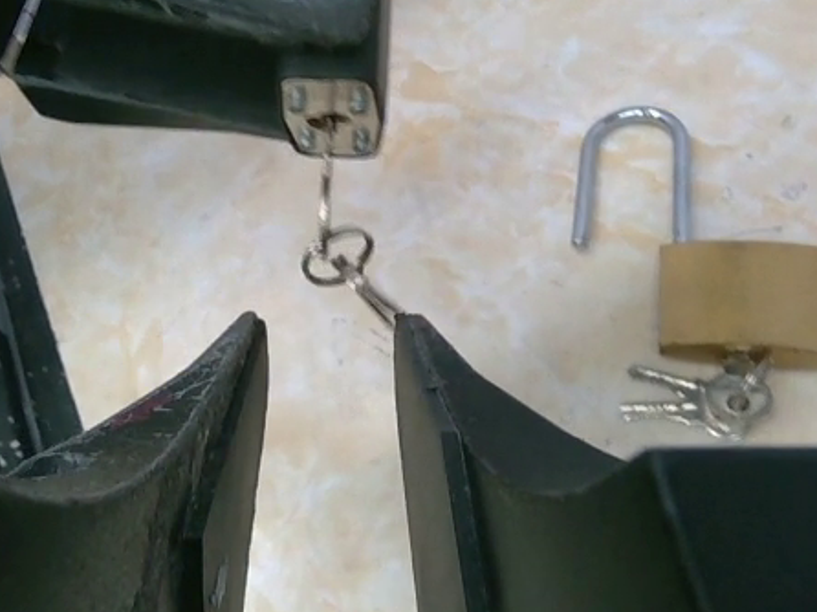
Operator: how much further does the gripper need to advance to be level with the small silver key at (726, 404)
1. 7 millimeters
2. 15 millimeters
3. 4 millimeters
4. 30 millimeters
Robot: 4
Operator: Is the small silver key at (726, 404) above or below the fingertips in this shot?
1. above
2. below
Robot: 2
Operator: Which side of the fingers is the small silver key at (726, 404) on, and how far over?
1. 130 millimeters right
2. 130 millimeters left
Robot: 1
